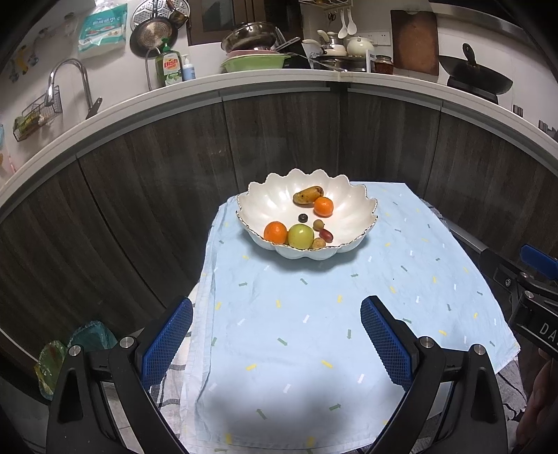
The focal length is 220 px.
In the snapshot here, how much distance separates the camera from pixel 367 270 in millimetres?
355

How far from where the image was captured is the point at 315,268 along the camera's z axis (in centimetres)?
37.0

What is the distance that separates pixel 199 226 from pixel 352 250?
44.4 centimetres

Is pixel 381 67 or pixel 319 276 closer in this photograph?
pixel 319 276

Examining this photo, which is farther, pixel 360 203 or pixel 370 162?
pixel 370 162

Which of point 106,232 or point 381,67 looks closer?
point 106,232

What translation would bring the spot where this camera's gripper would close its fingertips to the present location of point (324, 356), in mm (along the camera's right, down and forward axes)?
(63, 122, 119)

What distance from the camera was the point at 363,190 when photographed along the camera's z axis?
0.44 meters

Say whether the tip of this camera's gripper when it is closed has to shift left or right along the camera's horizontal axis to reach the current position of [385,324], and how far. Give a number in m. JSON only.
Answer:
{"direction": "right", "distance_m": 0.048}

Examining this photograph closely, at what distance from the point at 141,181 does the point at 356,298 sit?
538 millimetres

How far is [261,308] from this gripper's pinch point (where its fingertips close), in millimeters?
200

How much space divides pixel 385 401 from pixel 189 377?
0.26m

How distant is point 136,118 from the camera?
0.36 meters

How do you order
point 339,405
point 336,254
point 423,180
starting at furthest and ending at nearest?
point 423,180, point 336,254, point 339,405

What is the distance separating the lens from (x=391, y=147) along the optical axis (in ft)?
1.89

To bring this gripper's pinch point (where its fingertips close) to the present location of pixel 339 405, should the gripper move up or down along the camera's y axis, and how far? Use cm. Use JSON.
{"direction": "down", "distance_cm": 16.8}

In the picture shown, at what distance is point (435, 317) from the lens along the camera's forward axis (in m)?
0.26

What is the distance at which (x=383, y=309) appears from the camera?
0.297 ft

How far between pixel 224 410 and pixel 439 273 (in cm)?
42.2

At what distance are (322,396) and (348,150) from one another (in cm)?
78.2

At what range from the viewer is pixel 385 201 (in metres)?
0.51

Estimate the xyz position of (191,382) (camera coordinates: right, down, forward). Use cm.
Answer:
(-11.2, 19.0, 21.9)

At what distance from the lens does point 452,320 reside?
244mm

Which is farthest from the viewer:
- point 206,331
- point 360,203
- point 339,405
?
point 360,203

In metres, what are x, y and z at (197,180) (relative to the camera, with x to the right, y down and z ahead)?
(-0.216, -0.155, 0.539)

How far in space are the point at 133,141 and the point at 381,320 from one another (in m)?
0.55

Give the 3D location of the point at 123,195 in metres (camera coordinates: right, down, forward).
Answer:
(-0.386, -0.107, 0.433)
